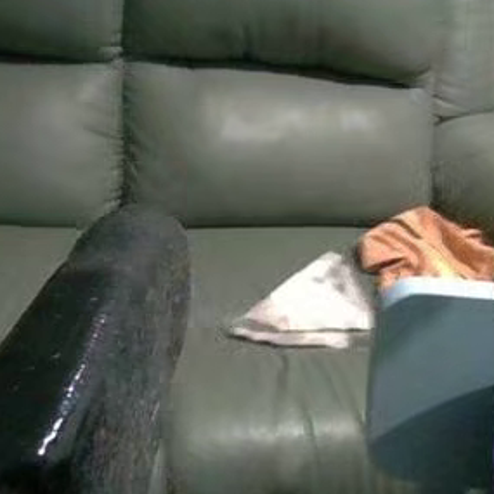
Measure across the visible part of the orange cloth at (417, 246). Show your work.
Actual size ~ 19.1 cm
Edge pixels: (357, 250), (487, 242)
Size in the image = sqrt((487 - 357)**2 + (250 - 242)**2) = 130 px
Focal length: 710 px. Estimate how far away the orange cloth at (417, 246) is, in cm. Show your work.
Distance = focal length * actual size / size in the image = 710 * 19.1 / 130 = 104.3 cm
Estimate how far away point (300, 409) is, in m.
0.696
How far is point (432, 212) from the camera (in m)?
1.054
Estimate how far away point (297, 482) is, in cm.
65.6
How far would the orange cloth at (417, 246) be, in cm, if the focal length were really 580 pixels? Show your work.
Distance = focal length * actual size / size in the image = 580 * 19.1 / 130 = 85.2 cm
